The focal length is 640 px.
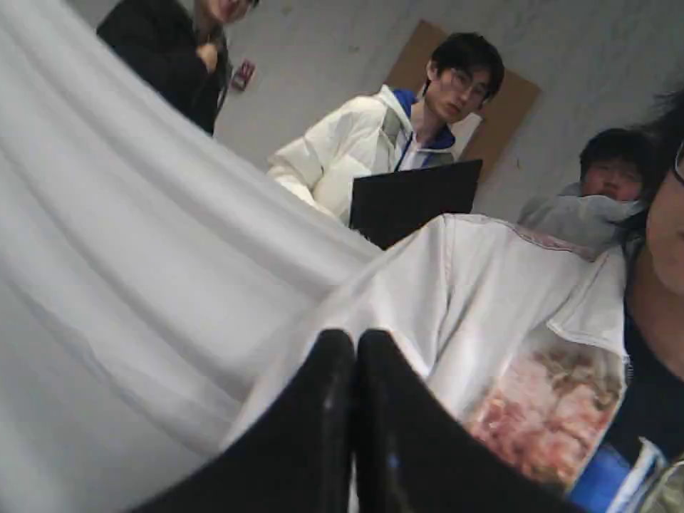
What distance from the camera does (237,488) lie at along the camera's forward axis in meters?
0.065

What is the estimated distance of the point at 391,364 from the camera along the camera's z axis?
0.101 m

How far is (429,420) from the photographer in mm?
84

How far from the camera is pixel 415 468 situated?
7.0 centimetres

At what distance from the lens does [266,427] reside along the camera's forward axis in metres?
0.081

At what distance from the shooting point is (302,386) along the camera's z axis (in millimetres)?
93

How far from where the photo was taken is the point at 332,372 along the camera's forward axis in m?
0.097

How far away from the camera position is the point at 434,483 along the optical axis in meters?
0.067
